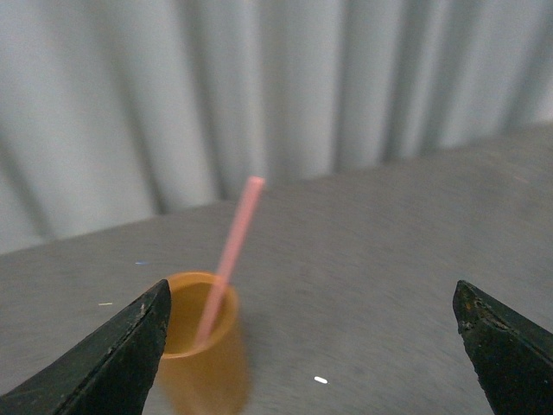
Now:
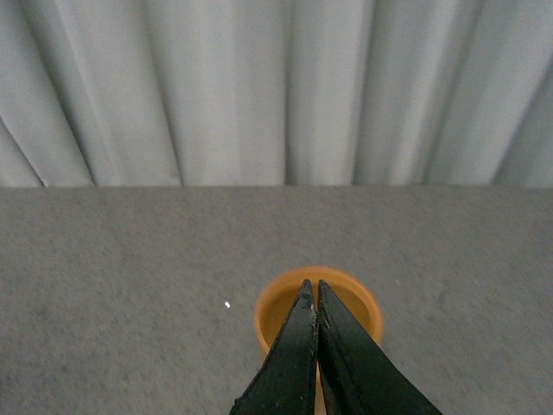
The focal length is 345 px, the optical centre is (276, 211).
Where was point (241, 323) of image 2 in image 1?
hidden
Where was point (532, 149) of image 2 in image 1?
[353, 139]
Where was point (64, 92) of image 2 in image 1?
out of view
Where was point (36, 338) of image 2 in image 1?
out of view
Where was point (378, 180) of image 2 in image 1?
[242, 190]
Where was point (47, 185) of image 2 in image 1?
out of view
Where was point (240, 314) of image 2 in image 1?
hidden
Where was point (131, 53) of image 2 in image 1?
out of view
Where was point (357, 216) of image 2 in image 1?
[228, 226]
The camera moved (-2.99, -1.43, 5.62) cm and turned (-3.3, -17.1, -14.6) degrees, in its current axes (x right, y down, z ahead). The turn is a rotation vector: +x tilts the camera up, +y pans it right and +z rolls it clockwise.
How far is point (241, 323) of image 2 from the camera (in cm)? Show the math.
Same point in image 1: hidden, so can't triangulate
Estimated depth ≈ 37.0 cm
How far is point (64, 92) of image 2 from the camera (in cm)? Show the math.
Same point in image 1: out of view, so can't triangulate
Estimated depth ≈ 48.7 cm
